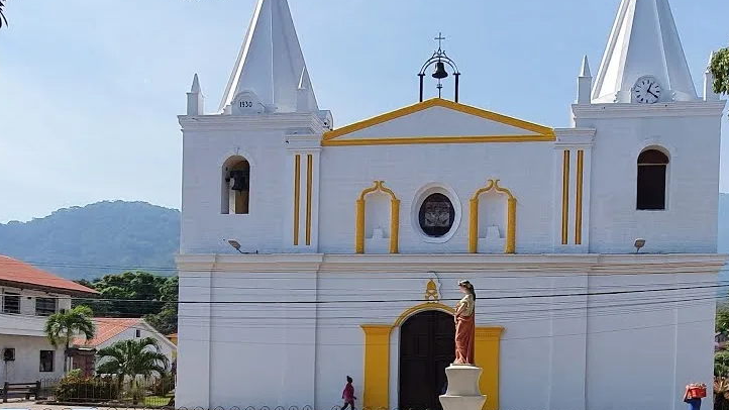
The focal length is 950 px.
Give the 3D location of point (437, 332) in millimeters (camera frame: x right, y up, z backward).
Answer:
(1956, -3410, -25168)

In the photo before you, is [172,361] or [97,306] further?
[97,306]

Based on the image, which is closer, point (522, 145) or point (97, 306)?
point (522, 145)

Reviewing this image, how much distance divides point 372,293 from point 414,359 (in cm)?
210

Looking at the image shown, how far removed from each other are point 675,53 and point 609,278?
21.5ft

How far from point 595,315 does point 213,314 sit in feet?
34.3

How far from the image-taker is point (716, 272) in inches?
931

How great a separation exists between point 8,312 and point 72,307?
5309mm

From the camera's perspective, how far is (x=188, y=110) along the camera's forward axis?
27.7 meters

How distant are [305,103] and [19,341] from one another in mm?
17118

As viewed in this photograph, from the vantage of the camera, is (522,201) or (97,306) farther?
(97,306)

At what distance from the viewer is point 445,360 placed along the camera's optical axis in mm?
24945

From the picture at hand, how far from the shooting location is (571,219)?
81.5 ft

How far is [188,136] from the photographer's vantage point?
2759 cm

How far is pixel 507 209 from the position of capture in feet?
82.9

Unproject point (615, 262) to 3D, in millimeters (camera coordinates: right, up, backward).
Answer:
(6507, -1477, -24297)

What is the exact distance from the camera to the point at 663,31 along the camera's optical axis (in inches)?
1021

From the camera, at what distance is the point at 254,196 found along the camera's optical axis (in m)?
26.9

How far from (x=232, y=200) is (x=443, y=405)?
707 inches

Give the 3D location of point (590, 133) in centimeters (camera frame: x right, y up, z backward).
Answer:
(594, 187, -2479)

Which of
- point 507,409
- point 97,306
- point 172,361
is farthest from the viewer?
point 97,306

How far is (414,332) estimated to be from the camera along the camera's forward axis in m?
25.3

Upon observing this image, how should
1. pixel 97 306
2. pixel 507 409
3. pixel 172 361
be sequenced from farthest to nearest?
pixel 97 306
pixel 172 361
pixel 507 409
